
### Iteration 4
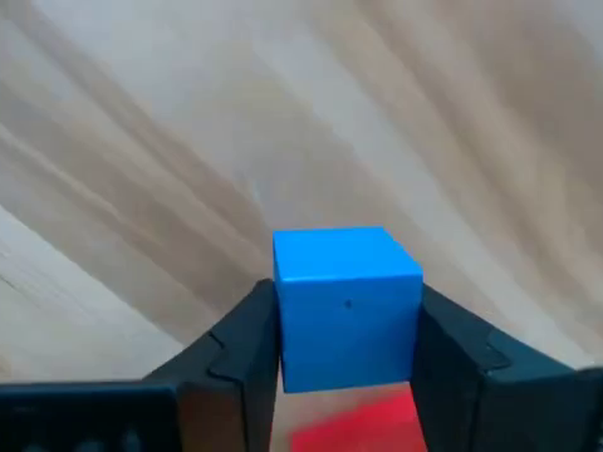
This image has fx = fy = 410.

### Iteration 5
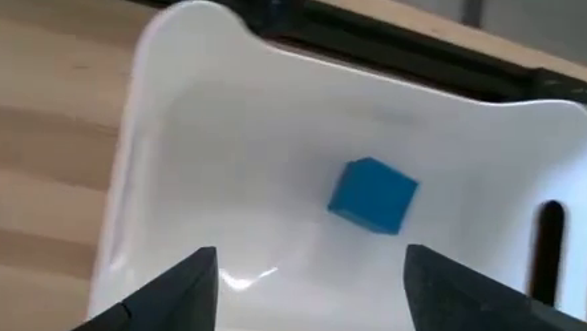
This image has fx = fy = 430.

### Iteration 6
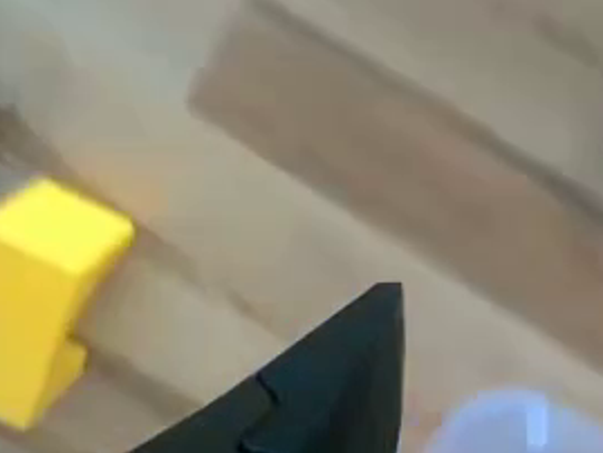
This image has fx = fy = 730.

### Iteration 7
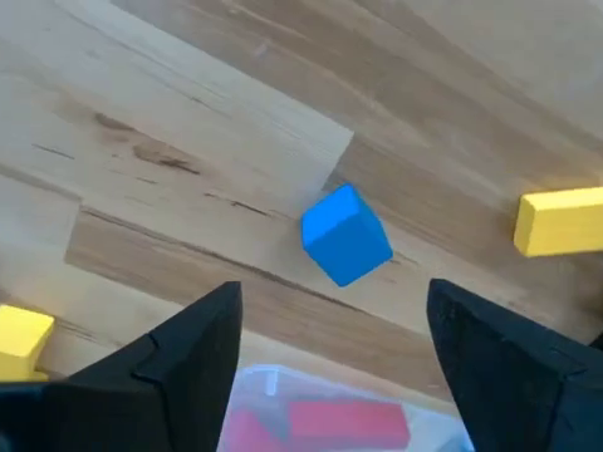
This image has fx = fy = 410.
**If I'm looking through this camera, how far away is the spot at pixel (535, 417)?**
6.5 cm

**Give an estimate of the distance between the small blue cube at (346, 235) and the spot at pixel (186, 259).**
9.1 cm

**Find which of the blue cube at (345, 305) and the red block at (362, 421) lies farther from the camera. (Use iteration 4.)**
the red block

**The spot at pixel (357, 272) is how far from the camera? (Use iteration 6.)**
21.8 cm

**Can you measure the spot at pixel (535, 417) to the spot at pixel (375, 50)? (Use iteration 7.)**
14.8 cm

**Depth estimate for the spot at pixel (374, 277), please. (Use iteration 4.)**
8.3 cm

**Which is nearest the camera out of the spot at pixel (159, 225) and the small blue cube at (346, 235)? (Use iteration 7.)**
the small blue cube at (346, 235)

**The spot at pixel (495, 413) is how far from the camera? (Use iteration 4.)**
5.7 cm

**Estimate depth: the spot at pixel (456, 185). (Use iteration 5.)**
26.1 cm

